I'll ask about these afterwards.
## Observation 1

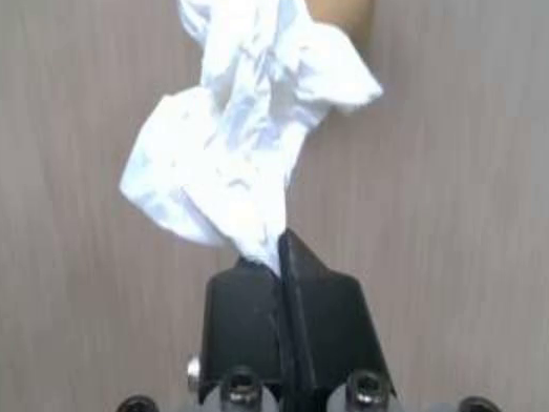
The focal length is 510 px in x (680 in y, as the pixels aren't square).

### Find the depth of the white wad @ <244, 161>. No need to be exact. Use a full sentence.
Looking through the camera, the white wad @ <244, 161> is about 6 in away.

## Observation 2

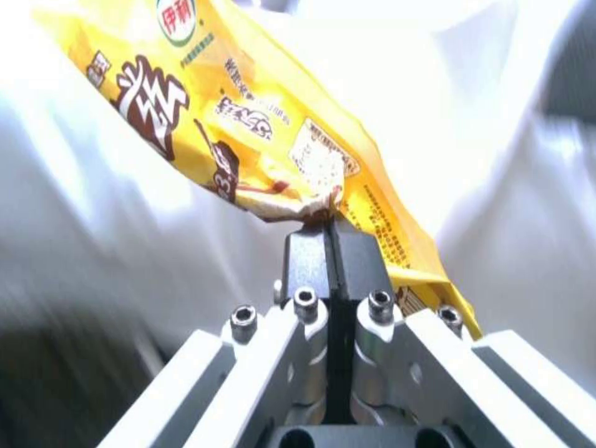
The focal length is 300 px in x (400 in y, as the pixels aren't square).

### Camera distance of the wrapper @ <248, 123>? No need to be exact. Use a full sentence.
The photo places the wrapper @ <248, 123> at a depth of 5 in.

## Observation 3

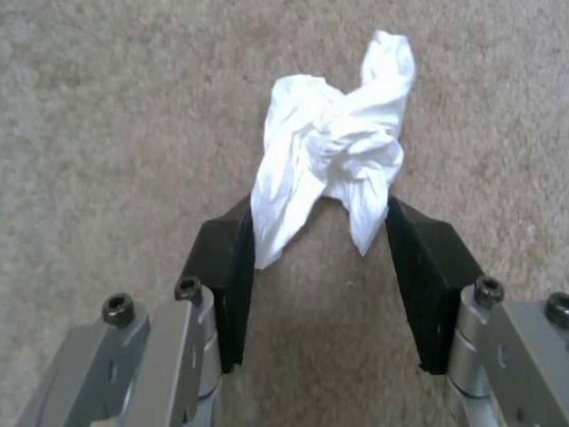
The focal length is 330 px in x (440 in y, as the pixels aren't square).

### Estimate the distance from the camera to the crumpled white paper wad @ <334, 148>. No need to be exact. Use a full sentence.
From the viewpoint of this photo, the crumpled white paper wad @ <334, 148> is 5 in away.

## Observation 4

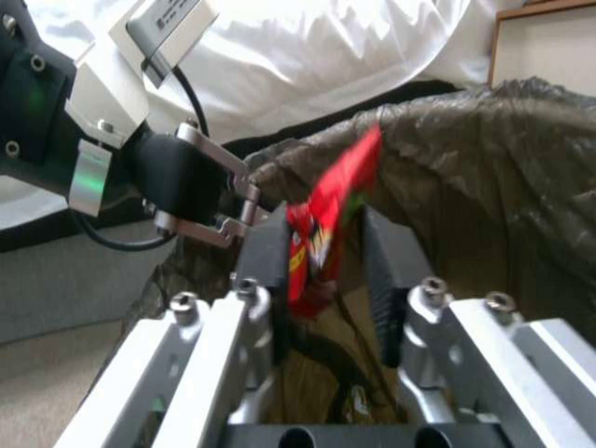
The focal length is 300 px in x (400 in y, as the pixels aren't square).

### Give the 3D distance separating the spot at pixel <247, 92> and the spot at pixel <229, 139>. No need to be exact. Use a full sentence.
The straight-line distance between the spot at pixel <247, 92> and the spot at pixel <229, 139> is 3 in.

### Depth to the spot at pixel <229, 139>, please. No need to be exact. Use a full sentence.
In camera coordinates, the spot at pixel <229, 139> has a depth of 24 in.

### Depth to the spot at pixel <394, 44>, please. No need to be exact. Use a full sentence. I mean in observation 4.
The spot at pixel <394, 44> is at a depth of 26 in.

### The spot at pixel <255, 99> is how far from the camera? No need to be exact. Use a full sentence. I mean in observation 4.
The range from the camera to the spot at pixel <255, 99> is 23 in.

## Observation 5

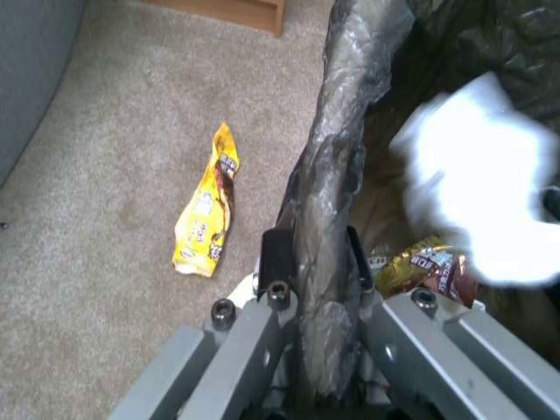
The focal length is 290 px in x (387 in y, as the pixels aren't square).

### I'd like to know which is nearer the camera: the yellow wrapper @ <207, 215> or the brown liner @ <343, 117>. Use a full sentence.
Between the yellow wrapper @ <207, 215> and the brown liner @ <343, 117>, the one closer to the camera is the brown liner.

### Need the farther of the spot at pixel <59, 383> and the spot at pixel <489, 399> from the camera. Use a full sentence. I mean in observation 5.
Of the spot at pixel <59, 383> and the spot at pixel <489, 399>, the more distant from the viewpoint is the spot at pixel <59, 383>.

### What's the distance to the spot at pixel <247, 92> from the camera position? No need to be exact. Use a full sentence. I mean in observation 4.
The estimated depth of the spot at pixel <247, 92> from the camera is 23 in.

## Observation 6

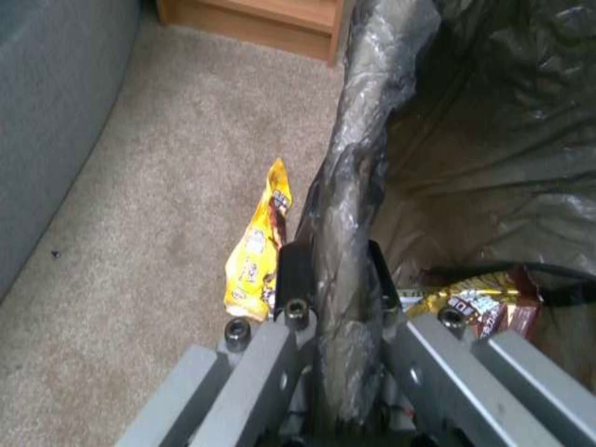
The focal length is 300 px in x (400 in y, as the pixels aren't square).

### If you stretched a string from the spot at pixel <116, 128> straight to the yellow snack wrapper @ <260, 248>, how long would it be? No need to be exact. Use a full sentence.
The yellow snack wrapper @ <260, 248> lies at a distance from the spot at pixel <116, 128> of about 13 in.

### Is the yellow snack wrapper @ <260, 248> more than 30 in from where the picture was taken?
No.

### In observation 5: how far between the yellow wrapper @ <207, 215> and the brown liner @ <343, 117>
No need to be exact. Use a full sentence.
The yellow wrapper @ <207, 215> and the brown liner @ <343, 117> are 15 in apart.

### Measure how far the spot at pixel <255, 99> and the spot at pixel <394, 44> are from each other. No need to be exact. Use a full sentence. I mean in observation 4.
A straight line from the spot at pixel <255, 99> to the spot at pixel <394, 44> would be 13 in long.

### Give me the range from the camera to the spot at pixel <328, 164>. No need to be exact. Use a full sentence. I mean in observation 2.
The estimated depth of the spot at pixel <328, 164> from the camera is 5 in.

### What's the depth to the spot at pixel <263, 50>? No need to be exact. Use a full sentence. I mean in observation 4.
As far as I can tell, the spot at pixel <263, 50> is 23 in from the camera.

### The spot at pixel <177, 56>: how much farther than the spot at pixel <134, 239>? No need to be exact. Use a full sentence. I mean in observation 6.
Compared with the spot at pixel <134, 239>, the spot at pixel <177, 56> is farther from the lens by 7 in.

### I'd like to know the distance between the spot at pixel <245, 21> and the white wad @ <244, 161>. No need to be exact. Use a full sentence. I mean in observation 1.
The distance from the spot at pixel <245, 21> to the white wad @ <244, 161> is 1 in.

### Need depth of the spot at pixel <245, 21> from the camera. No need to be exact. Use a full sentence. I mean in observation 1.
The camera is separated from the spot at pixel <245, 21> by 6 in.

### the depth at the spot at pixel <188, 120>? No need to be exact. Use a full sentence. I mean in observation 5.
The distance from the camera to the spot at pixel <188, 120> comes out to 22 in.

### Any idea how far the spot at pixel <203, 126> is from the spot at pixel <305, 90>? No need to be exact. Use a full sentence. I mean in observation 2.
The distance from the spot at pixel <203, 126> to the spot at pixel <305, 90> is 2 in.

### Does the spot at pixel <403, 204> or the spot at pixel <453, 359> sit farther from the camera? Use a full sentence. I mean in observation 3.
Out of the spot at pixel <403, 204> and the spot at pixel <453, 359>, the one further from the camera is the spot at pixel <403, 204>.

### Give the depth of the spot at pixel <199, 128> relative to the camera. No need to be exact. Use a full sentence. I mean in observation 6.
The z-distance from the camera to the spot at pixel <199, 128> is 23 in.

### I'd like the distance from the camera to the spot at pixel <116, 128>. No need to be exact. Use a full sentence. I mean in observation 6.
From where the picture was taken, the spot at pixel <116, 128> is about 22 in away.

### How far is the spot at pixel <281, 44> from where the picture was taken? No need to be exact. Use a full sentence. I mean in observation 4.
The estimated depth of the spot at pixel <281, 44> from the camera is 23 in.

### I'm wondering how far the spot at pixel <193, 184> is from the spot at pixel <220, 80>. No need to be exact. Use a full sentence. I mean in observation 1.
Going straight from the spot at pixel <220, 80> to the spot at pixel <193, 184> covers 1 in.

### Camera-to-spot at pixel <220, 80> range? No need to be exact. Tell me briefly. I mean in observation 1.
The spot at pixel <220, 80> sits 6 in from the camera.

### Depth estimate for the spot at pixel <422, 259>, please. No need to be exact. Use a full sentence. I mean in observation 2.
The distance from the camera to the spot at pixel <422, 259> comes out to 5 in.

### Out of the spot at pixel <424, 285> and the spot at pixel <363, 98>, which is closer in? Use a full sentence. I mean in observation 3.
Between the spot at pixel <363, 98> and the spot at pixel <424, 285>, the nearer to the camera turns out to be the spot at pixel <424, 285>.

